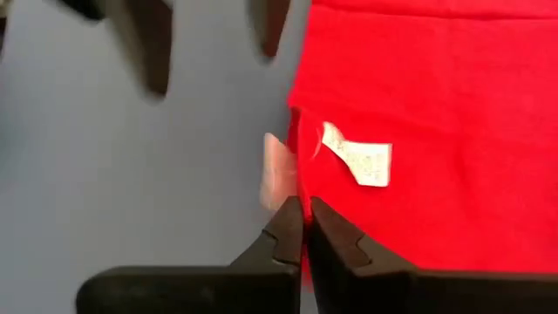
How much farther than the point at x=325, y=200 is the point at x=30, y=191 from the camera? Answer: roughly 2.6 centimetres
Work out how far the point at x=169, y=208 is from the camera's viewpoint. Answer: roughly 18.2 centimetres
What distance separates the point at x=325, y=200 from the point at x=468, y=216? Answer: roughly 8.3 centimetres
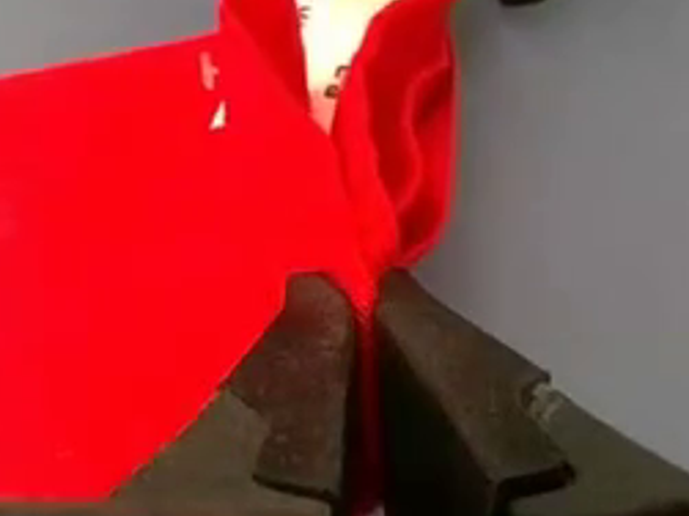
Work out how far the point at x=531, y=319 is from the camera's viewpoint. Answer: roughly 16.0 centimetres
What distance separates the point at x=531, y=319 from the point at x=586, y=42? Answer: roughly 6.7 centimetres
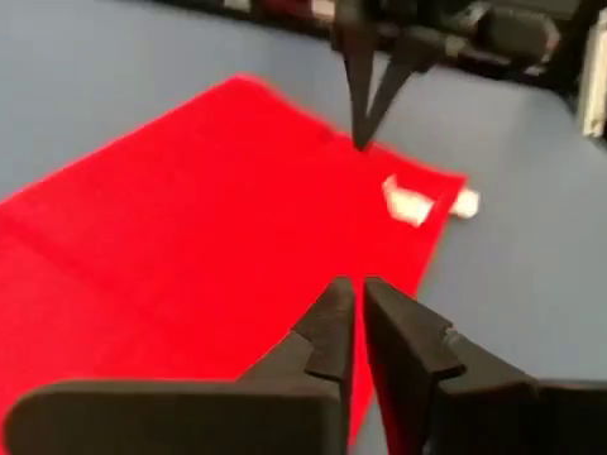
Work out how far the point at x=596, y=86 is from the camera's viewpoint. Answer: roughly 49.2 centimetres
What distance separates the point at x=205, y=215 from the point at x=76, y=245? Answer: roughly 8.0 centimetres
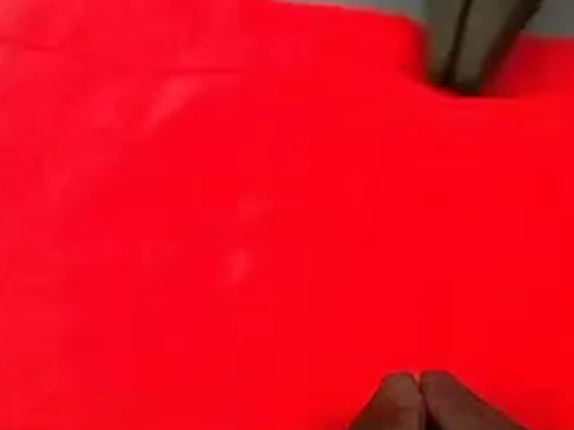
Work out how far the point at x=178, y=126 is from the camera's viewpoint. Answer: roughly 15.2 centimetres
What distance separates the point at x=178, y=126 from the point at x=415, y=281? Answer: roughly 6.0 centimetres
